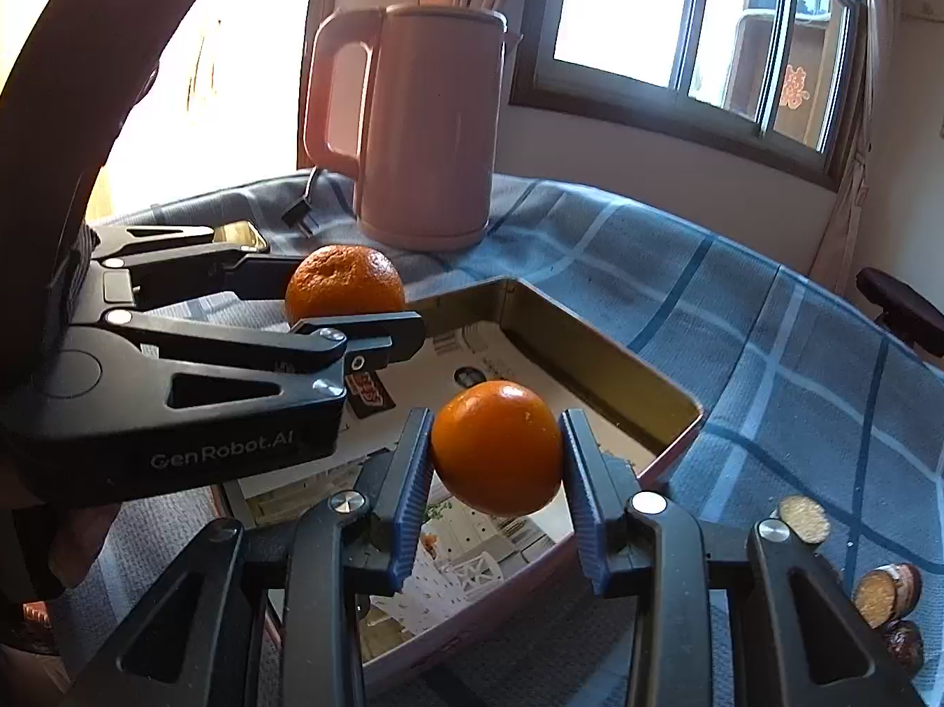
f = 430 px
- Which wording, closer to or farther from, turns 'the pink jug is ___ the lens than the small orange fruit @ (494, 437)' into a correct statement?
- Farther from.
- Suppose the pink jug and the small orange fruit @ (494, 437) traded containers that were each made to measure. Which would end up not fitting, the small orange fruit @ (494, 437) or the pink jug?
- The pink jug.
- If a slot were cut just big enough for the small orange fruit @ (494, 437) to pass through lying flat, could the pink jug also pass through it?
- No.
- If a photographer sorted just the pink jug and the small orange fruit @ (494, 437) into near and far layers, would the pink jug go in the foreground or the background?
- The background.
